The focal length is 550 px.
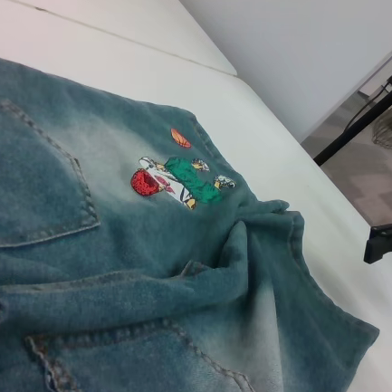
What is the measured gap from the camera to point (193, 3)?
110.8 cm

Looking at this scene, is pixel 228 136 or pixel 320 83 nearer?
pixel 228 136

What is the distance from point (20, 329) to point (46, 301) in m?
0.014

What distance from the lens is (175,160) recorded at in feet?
1.485

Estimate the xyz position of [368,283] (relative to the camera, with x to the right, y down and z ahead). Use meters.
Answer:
(0.217, 0.111, 0.692)

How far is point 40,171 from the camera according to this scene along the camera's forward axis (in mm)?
318

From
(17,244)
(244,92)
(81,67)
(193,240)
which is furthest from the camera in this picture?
(244,92)

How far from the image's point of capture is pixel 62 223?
29.8 cm

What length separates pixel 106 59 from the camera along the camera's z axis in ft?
2.010

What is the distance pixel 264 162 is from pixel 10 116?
45.8 centimetres

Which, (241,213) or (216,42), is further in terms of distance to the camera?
(216,42)

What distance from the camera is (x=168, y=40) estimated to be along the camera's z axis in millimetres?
843

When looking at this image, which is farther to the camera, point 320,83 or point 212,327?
point 320,83

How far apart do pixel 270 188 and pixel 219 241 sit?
0.322 m

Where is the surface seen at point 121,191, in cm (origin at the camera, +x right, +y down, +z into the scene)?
(-4.8, -0.3, 36.1)

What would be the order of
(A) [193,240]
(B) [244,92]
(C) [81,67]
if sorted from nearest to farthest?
1. (A) [193,240]
2. (C) [81,67]
3. (B) [244,92]

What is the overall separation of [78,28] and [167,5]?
0.414 meters

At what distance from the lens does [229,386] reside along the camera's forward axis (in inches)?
10.82

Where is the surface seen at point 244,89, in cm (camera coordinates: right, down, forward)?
(8.3, -18.5, 95.4)

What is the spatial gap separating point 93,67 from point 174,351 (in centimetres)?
38.1

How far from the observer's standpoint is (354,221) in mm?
847

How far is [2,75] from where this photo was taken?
1.203 feet

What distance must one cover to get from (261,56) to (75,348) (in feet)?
2.968
